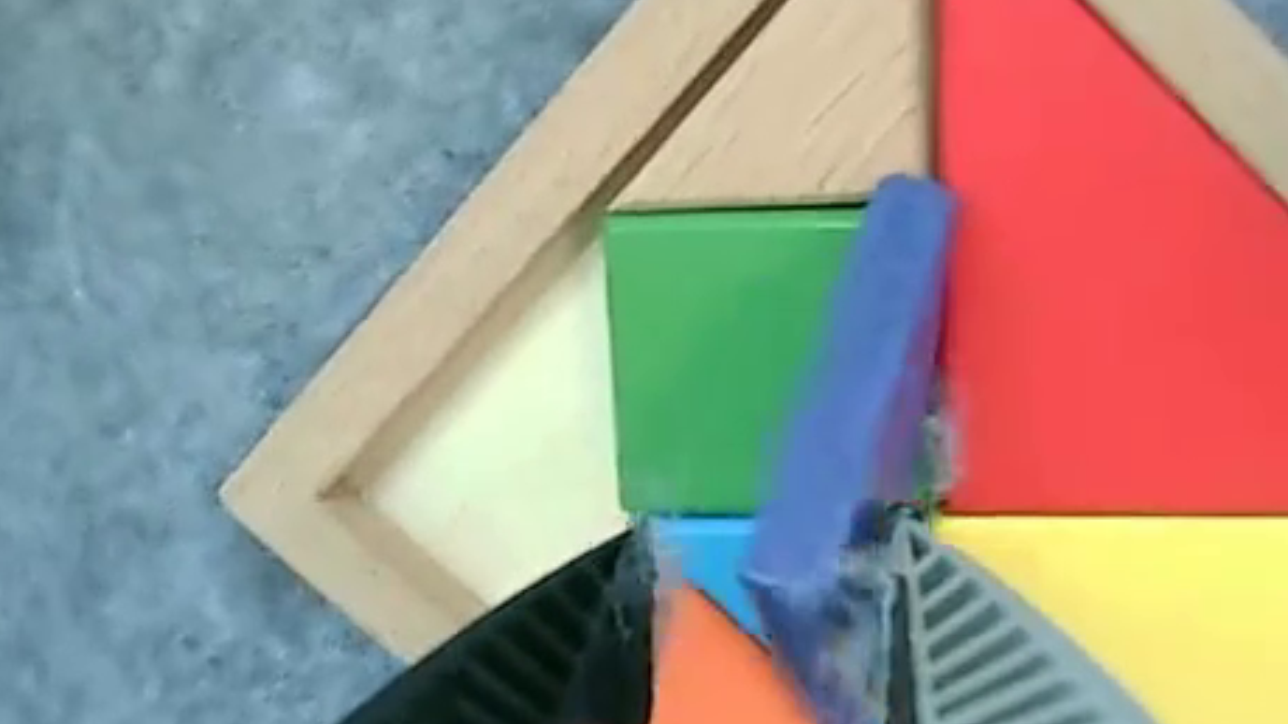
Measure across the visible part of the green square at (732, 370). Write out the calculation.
Real size: about 3.4 cm
Endpoints: (732, 211), (732, 512)
Apparent size = 512 - 211 = 301 px
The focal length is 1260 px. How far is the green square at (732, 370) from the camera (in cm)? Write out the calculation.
Distance = focal length * real size / apparent size = 1260 * 3.4 / 301 = 14.2 cm
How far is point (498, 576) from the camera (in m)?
0.158
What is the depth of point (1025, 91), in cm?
13.0
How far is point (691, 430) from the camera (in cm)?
14.3
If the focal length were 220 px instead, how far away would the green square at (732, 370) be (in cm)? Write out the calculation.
Distance = focal length * real size / apparent size = 220 * 3.4 / 301 = 2.5 cm
